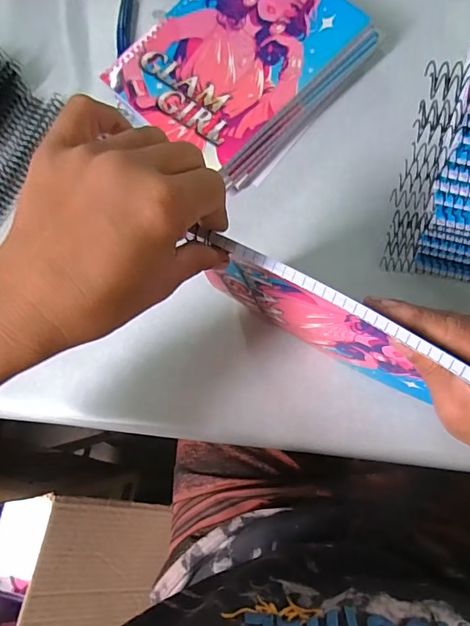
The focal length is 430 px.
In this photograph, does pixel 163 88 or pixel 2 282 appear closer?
pixel 2 282

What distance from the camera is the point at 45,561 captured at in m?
0.48

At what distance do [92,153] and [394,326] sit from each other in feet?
0.53

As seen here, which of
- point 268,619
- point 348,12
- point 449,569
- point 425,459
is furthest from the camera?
point 348,12

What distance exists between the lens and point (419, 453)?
333 mm

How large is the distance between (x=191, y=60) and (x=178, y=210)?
287 mm

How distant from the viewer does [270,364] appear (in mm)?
373

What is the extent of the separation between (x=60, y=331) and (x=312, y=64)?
334 mm

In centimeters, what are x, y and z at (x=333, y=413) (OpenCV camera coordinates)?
(8.4, 8.6, 35.3)

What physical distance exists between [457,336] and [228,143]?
0.26 m

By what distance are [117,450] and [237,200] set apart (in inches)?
36.76

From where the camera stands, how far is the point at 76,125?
20.7 cm

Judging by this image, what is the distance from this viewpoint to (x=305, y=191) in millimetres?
413

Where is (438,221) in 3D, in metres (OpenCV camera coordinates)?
(0.144, -0.064, 0.306)

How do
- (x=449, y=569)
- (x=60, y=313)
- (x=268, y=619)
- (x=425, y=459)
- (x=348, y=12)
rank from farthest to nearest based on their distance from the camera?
(x=348, y=12) > (x=449, y=569) > (x=425, y=459) > (x=268, y=619) > (x=60, y=313)

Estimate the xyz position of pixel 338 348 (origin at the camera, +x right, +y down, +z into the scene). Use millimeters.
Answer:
(79, 28, 325)

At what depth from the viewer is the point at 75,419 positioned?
0.39m

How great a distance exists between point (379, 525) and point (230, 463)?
18.3 cm

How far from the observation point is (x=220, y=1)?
1.403 feet

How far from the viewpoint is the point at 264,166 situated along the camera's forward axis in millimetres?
421

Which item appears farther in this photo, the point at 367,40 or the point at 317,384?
the point at 367,40

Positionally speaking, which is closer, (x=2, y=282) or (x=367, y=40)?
(x=2, y=282)

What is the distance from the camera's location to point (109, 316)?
19.8 centimetres
